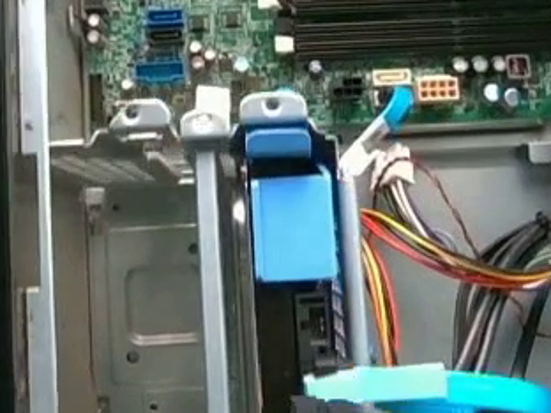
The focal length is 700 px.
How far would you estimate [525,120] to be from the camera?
0.340 metres

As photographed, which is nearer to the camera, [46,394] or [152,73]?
[46,394]

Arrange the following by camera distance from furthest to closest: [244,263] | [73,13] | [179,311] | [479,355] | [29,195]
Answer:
[179,311] → [73,13] → [479,355] → [244,263] → [29,195]

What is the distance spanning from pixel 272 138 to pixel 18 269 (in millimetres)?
69

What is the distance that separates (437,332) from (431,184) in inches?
2.82

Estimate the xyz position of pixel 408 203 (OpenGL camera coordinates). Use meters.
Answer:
(0.060, 0.002, -0.318)

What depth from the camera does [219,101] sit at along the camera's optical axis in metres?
0.275

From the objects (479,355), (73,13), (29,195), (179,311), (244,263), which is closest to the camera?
(29,195)

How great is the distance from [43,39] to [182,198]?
17.1 centimetres

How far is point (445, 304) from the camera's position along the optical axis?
343 millimetres

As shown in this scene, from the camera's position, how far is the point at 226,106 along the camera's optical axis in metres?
0.275

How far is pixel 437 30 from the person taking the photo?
326 millimetres

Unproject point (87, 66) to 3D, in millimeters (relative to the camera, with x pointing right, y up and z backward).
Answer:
(-88, 66, -323)

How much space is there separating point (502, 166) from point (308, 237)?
195 mm

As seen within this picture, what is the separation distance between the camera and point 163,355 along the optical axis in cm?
33.5

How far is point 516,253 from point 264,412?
0.150 m

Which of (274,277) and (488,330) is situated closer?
(274,277)

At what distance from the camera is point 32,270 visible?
0.551 ft

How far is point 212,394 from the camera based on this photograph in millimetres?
183

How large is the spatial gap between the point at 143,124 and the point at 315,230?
0.170 ft

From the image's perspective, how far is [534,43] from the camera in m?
0.329

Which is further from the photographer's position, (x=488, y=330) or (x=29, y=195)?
(x=488, y=330)

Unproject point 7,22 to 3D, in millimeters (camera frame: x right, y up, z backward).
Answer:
(-65, 45, -166)
